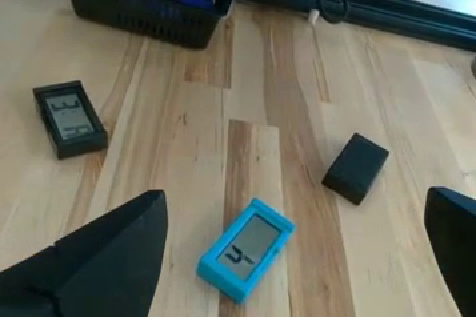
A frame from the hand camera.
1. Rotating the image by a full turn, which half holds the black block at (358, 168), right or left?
Right.
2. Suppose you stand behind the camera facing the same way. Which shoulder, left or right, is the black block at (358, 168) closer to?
Right.
